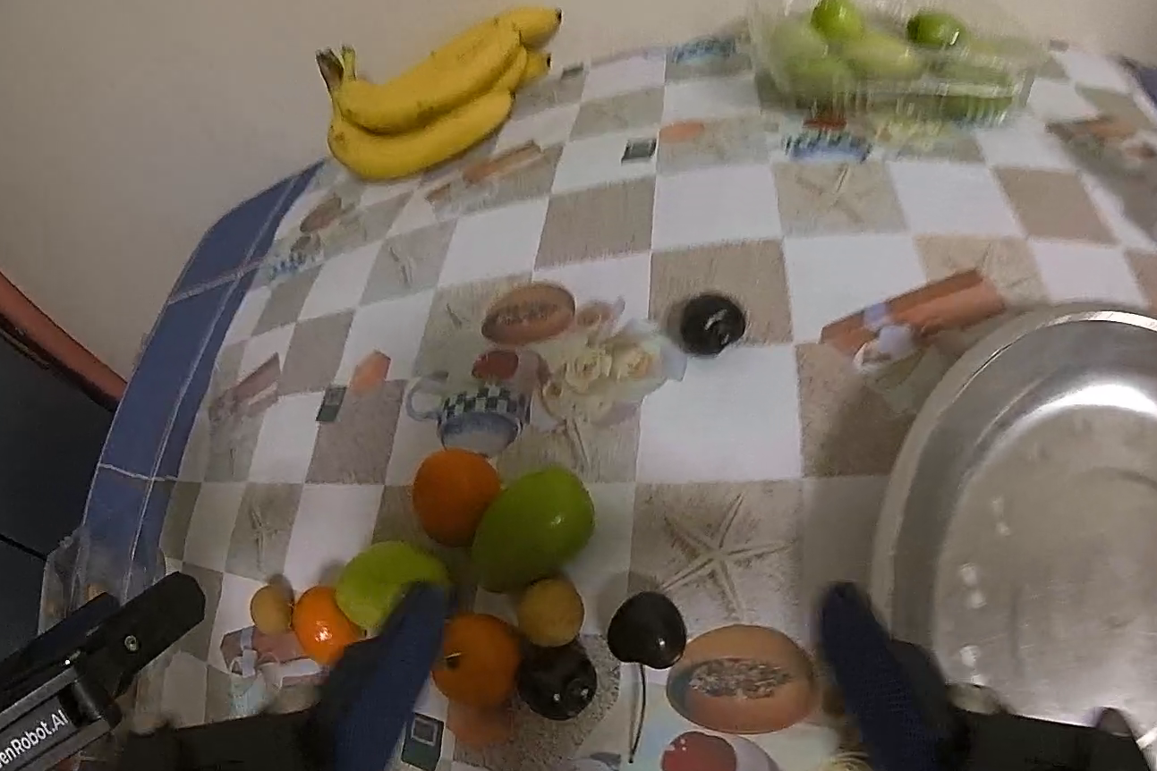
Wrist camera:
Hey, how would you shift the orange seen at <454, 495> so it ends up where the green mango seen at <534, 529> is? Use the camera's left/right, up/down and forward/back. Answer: right 3.5 cm / down 1.0 cm / back 1.5 cm
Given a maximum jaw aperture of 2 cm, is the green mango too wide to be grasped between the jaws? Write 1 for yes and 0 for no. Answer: 1
